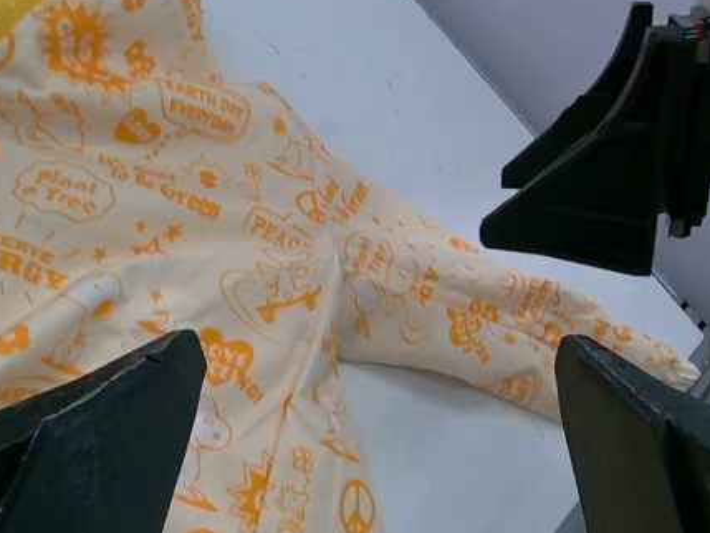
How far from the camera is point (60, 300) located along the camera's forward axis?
0.302 meters

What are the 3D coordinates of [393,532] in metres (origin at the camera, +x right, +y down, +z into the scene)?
(0.023, 0.160, 0.388)

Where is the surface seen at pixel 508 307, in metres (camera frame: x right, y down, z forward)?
(0.119, 0.031, 0.493)

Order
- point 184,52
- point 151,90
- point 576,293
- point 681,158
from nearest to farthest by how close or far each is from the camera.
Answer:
point 681,158, point 151,90, point 184,52, point 576,293

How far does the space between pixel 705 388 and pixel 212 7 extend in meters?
0.613

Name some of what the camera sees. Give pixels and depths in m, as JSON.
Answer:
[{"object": "jacket", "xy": [214, 254], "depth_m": 0.370}]

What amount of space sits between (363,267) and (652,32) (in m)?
0.246

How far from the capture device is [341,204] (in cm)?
47.5

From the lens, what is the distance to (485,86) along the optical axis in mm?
774

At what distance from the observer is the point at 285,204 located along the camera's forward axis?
435 millimetres

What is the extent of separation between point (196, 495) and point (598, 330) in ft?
1.107

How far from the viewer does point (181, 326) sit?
0.348 meters

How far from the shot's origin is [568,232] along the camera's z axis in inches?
11.46

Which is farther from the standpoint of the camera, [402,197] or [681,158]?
[402,197]

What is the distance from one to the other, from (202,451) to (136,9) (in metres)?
0.257

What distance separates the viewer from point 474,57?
33.64 inches

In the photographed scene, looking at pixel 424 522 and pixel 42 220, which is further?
pixel 424 522

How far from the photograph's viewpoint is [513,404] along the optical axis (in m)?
0.495
